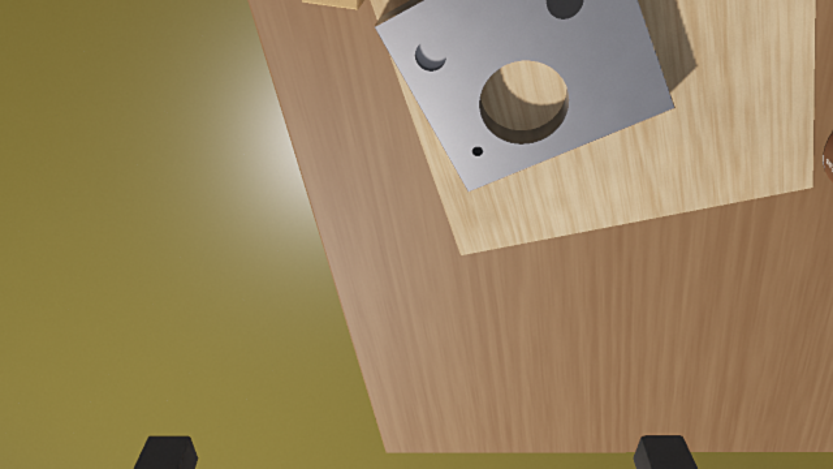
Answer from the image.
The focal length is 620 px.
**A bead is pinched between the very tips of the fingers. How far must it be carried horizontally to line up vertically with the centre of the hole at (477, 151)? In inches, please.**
2.4 inches

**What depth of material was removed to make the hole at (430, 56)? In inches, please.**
0.2 inches

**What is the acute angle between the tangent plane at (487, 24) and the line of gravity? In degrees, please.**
90 deg

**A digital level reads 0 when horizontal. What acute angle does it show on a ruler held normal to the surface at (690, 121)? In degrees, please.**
90 deg

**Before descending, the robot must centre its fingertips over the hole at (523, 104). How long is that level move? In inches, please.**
1.7 inches

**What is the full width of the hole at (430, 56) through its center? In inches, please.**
0.7 inches

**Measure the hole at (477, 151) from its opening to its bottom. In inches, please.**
0.5 inches

